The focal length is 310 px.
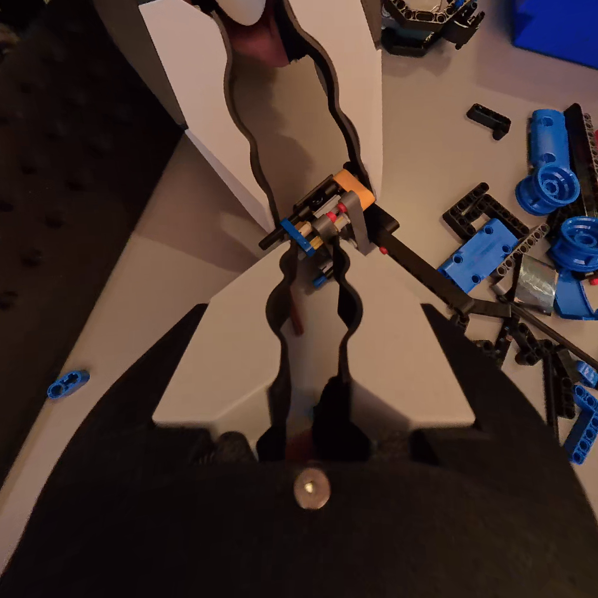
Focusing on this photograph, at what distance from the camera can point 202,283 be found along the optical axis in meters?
0.181

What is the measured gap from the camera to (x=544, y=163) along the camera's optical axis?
207mm

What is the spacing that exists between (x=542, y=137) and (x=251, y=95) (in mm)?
213

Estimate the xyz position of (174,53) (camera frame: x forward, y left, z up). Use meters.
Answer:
(0.111, 0.046, 0.092)

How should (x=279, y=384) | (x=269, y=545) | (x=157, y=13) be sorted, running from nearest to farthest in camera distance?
1. (x=269, y=545)
2. (x=279, y=384)
3. (x=157, y=13)

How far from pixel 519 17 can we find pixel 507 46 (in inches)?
0.86

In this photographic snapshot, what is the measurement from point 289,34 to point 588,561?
189mm

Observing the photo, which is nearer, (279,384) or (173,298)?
(279,384)

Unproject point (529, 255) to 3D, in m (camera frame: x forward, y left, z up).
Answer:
(0.198, -0.153, 0.030)

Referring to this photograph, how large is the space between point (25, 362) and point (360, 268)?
0.157 meters

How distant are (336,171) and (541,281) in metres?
0.150

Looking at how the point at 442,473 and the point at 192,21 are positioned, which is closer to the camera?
the point at 442,473

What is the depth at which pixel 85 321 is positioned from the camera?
0.170 meters

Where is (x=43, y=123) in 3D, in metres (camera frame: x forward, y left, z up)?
(0.167, 0.136, 0.094)

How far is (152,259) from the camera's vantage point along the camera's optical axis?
0.594 ft

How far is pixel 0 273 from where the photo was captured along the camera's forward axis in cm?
15.3

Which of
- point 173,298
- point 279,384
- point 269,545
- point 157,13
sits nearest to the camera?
point 269,545

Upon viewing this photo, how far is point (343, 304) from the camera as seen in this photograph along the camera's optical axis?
11.0 cm

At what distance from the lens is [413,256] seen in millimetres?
158

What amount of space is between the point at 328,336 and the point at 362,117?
115 millimetres

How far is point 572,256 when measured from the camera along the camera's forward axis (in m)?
0.189

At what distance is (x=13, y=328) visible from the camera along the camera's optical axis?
0.494 feet

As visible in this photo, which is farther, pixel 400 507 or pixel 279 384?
pixel 279 384
